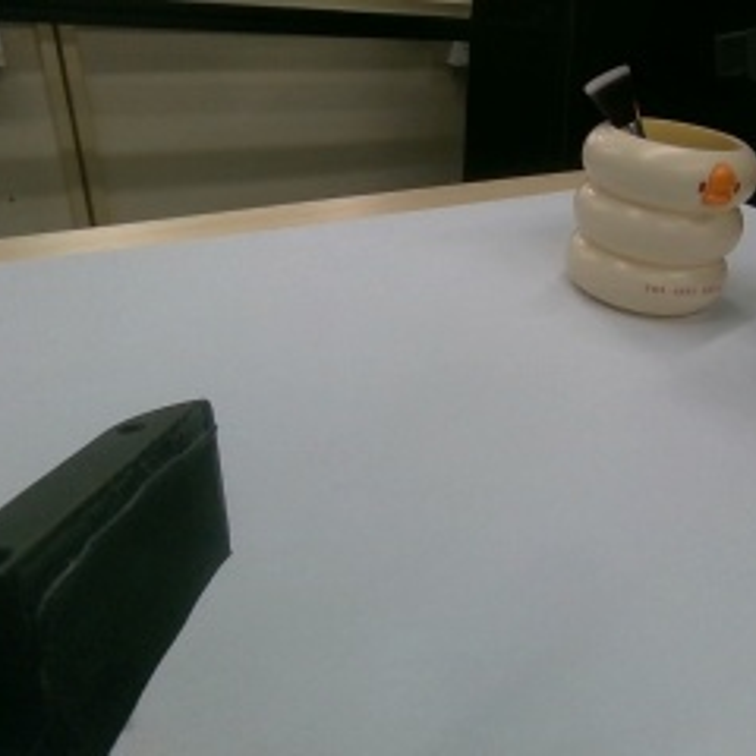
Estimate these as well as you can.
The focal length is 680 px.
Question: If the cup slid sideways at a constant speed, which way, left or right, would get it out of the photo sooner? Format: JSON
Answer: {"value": "right"}

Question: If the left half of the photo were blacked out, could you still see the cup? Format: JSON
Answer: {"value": "yes"}

